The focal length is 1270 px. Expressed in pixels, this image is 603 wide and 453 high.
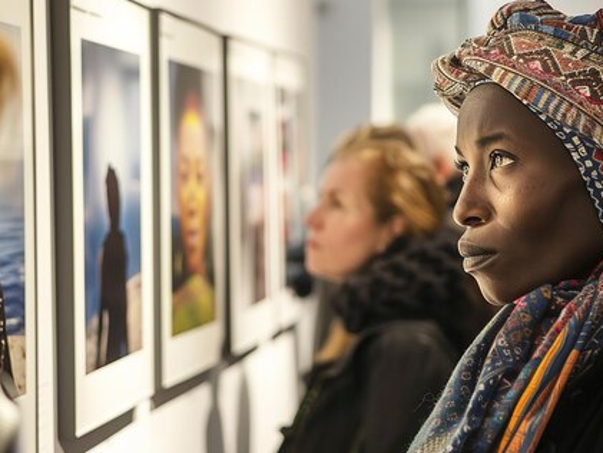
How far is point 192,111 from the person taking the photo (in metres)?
3.57

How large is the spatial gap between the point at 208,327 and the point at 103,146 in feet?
3.73

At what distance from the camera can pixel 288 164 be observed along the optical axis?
17.2 ft

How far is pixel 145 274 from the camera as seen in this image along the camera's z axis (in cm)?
314

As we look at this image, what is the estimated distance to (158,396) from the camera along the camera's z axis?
10.7 ft

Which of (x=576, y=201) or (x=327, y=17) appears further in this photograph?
(x=327, y=17)

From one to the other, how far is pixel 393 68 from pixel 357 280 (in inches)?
199

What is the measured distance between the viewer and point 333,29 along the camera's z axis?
7.96 meters

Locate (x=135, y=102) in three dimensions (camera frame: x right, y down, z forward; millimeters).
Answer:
(-395, -294, 3023)

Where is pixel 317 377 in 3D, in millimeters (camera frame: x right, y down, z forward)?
(44, 422, 3558)

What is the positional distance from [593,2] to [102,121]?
1065mm

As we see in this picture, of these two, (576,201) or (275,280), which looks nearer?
(576,201)

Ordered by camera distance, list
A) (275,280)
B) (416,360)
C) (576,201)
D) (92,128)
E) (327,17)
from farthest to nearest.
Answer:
1. (327,17)
2. (275,280)
3. (416,360)
4. (92,128)
5. (576,201)

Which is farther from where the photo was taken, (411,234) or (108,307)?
(411,234)

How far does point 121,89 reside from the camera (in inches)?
114

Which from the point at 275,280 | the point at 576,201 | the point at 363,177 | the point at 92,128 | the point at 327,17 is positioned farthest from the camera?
the point at 327,17

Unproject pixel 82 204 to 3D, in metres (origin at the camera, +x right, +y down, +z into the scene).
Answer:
(-0.45, -0.05, 2.61)

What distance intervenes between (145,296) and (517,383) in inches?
53.3

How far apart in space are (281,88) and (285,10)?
0.40m

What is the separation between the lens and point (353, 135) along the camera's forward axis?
4076 millimetres

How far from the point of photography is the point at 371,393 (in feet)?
10.4

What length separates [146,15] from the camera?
3.08m

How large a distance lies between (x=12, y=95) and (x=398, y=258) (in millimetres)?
2324
